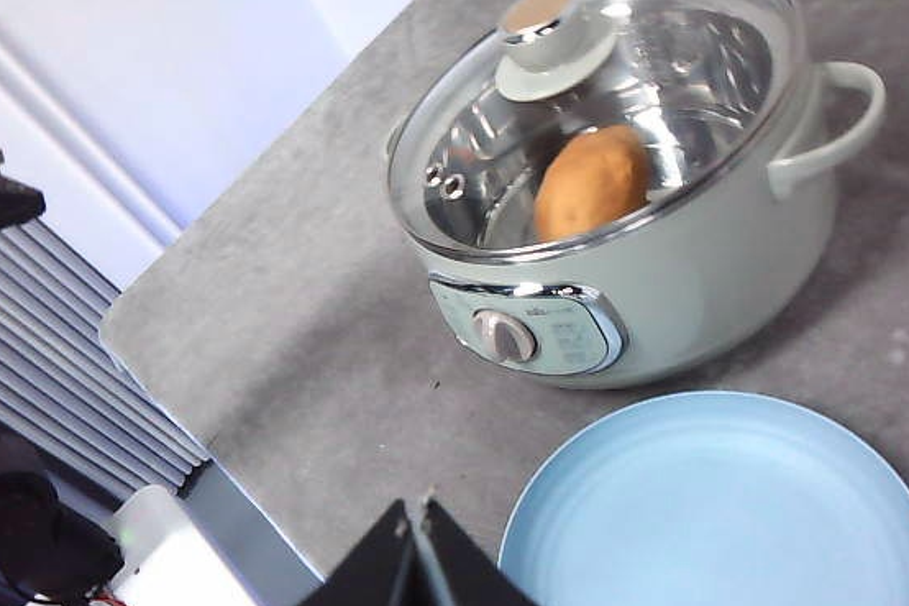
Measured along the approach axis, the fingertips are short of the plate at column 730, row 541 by 200 mm.
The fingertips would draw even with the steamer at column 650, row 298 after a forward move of 249 mm.
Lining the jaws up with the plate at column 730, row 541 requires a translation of 158 mm right and 139 mm down.
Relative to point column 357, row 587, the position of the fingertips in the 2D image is higher.
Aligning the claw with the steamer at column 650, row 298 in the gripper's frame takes 120 mm right and 27 mm down.
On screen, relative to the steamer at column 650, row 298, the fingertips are lower.
